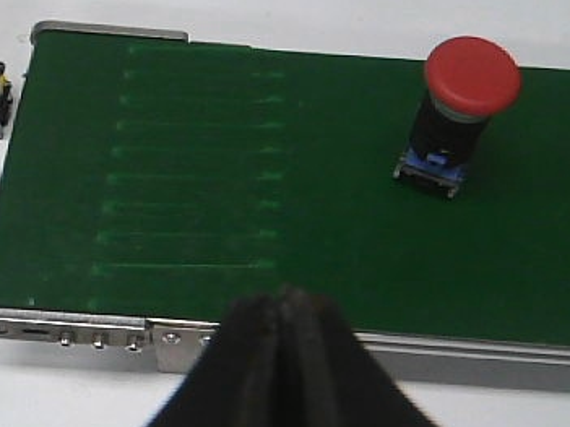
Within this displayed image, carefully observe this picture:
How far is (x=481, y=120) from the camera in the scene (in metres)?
0.34

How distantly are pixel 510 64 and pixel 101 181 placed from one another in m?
0.19

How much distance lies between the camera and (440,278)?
1.196ft

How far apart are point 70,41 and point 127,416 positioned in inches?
7.47

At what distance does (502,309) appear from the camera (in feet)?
1.18

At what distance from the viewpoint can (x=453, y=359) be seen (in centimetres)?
42.2

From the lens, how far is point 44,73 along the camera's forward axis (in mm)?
393

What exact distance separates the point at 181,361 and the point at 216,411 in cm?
31.0

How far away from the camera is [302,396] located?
9.5 cm

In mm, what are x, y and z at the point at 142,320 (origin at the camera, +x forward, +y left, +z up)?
(344, 61, -46)

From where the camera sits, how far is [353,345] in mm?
102

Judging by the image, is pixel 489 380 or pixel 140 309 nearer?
pixel 140 309

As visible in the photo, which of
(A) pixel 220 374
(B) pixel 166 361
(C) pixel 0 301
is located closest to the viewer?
(A) pixel 220 374

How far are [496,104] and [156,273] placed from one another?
0.16 meters

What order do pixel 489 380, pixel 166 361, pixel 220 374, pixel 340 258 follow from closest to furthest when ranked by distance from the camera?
pixel 220 374 < pixel 340 258 < pixel 166 361 < pixel 489 380

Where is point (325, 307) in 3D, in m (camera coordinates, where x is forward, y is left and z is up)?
(0.114, -0.006, -0.013)

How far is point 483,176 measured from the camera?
390mm

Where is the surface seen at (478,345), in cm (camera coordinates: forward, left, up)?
(35.4, -8.4, -5.7)

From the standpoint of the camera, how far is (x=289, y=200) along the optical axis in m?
0.38

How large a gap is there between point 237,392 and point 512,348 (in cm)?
28.7

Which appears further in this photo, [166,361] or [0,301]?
[166,361]

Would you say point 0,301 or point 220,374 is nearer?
point 220,374

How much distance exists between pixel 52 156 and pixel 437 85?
0.595 ft
